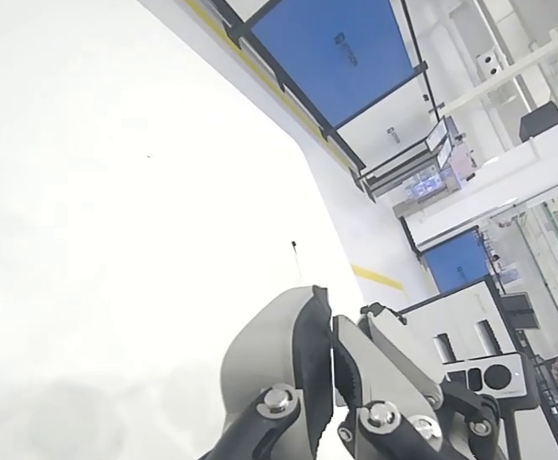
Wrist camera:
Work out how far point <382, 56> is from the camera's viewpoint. Approximately 3.05 metres.
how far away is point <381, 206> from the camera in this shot About 4.23 metres.
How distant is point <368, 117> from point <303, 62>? Approximately 1.05 metres.
